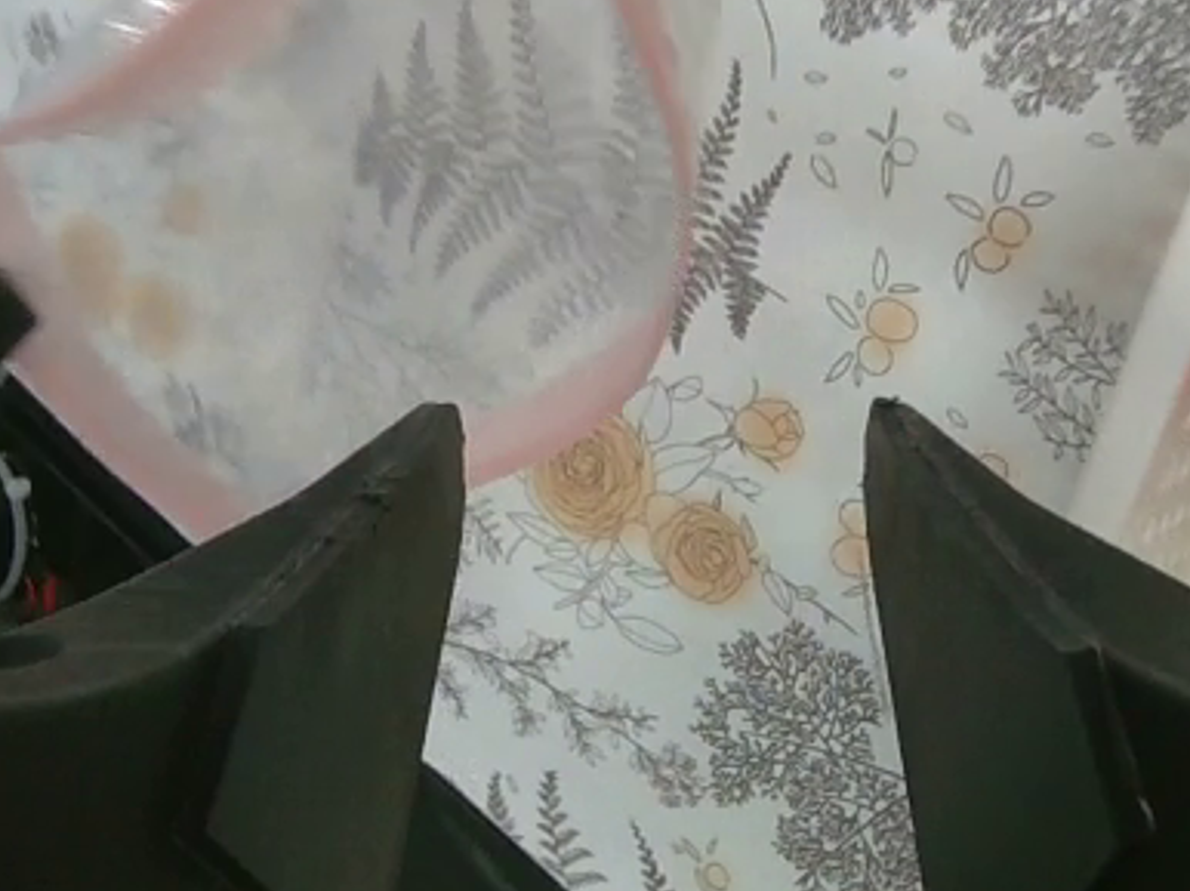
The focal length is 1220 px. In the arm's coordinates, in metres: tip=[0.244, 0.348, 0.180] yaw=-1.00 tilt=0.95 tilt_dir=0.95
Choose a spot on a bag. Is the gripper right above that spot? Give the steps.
Bag: at (365, 109)
Spot straight below the gripper: (974, 353)
Offset right in the picture ≈ -0.164 m
Offset up in the picture ≈ 0.064 m
Picture right, in the arm's axes = (cos(yaw), sin(yaw)) = (cos(-1.00), sin(-1.00)) = (0.540, -0.841)
Picture up, in the arm's axes = (-sin(yaw), cos(yaw)) = (0.841, 0.540)
Move = offset right × picture right + offset up × picture up = -0.164 × (0.540, -0.841) + 0.064 × (0.841, 0.540) = (-0.035, 0.172) m
Target = tip + move = (0.244, 0.348) + (-0.035, 0.172) = (0.209, 0.520) m
Length of the move = √((-0.035)² + 0.172²) = 0.176 m
Lined up (within 0.02 m)? 0.176 ≥ 0.02, so no
